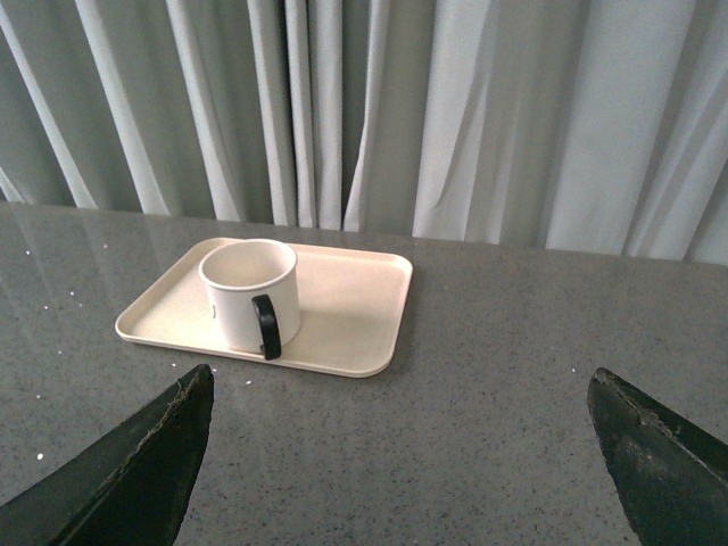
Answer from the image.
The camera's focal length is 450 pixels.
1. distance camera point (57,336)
Approx. 0.493 m
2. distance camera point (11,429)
Approx. 0.386 m
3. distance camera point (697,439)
Approx. 0.075 m
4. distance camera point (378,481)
Approx. 0.341 m
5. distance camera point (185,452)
Approx. 0.085 m
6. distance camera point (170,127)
Approx. 0.700 m
